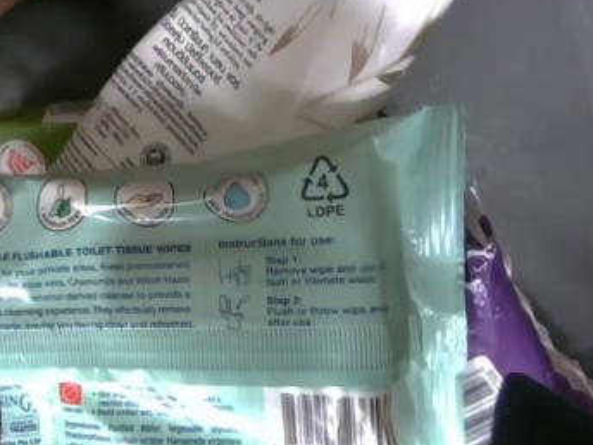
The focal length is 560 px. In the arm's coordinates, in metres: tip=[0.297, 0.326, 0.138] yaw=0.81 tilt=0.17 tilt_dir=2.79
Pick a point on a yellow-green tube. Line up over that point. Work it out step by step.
Yellow-green tube: at (19, 145)
Spot straight below the gripper: (238, 348)
Gap right in the image ≈ -0.071 m
Gap up in the image ≈ 0.028 m
Image right, in the arm's axes = (cos(yaw), sin(yaw)) = (cos(0.81), sin(0.81)) = (0.689, 0.724)
Image up, in the arm's axes = (-sin(yaw), cos(yaw)) = (-0.724, 0.689)
Move = gap right · image right + gap up · image up = -0.071 · (0.689, 0.724) + 0.028 · (-0.724, 0.689) = (-0.069, -0.032) m
New position = tip + move = (0.297, 0.326) + (-0.069, -0.032) = (0.228, 0.294) m
Length of the move = √((-0.069)² + (-0.032)²) = 0.076 m
Already lined up (within 0.02 m)? 0.076 ≥ 0.02, so no
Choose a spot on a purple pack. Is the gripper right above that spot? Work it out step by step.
Purple pack: at (511, 326)
Spot straight below the gripper: (238, 348)
Gap right in the image ≈ 0.060 m
Gap up in the image ≈ -0.001 m
Image right, in the arm's axes = (cos(yaw), sin(yaw)) = (cos(0.81), sin(0.81)) = (0.689, 0.724)
Image up, in the arm's axes = (-sin(yaw), cos(yaw)) = (-0.724, 0.689)
Move = gap right · image right + gap up · image up = 0.060 · (0.689, 0.724) + (-0.001) · (-0.724, 0.689) = (0.042, 0.043) m
New position = tip + move = (0.297, 0.326) + (0.042, 0.043) = (0.339, 0.369) m
Length of the move = √(0.042² + 0.043²) = 0.060 m
Lined up (within 0.02 m)? 0.060 ≥ 0.02, so no
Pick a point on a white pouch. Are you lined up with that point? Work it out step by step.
White pouch: at (269, 33)
Spot straight below the gripper: (238, 348)
Gap right in the image ≈ 0.004 m
Gap up in the image ≈ 0.060 m
Image right, in the arm's axes = (cos(yaw), sin(yaw)) = (cos(0.81), sin(0.81)) = (0.689, 0.724)
Image up, in the arm's axes = (-sin(yaw), cos(yaw)) = (-0.724, 0.689)
Move = gap right · image right + gap up · image up = 0.004 · (0.689, 0.724) + 0.060 · (-0.724, 0.689) = (-0.041, 0.044) m
New position = tip + move = (0.297, 0.326) + (-0.041, 0.044) = (0.256, 0.370) m
Length of the move = √((-0.041)² + 0.044²) = 0.060 m
Lined up (within 0.02 m)? 0.060 ≥ 0.02, so no
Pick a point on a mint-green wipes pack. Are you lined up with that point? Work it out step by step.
Mint-green wipes pack: at (200, 292)
Spot straight below the gripper: (238, 348)
Gap right in the image ≈ -0.008 m
Gap up in the image ≈ 0.010 m
Image right, in the arm's axes = (cos(yaw), sin(yaw)) = (cos(0.81), sin(0.81)) = (0.689, 0.724)
Image up, in the arm's axes = (-sin(yaw), cos(yaw)) = (-0.724, 0.689)
Move = gap right · image right + gap up · image up = -0.008 · (0.689, 0.724) + 0.010 · (-0.724, 0.689) = (-0.013, 0.001) m
New position = tip + move = (0.297, 0.326) + (-0.013, 0.001) = (0.284, 0.327) m
Length of the move = √((-0.013)² + 0.001²) = 0.013 m
Lined up (within 0.02 m)? 0.013 < 0.02, so yes
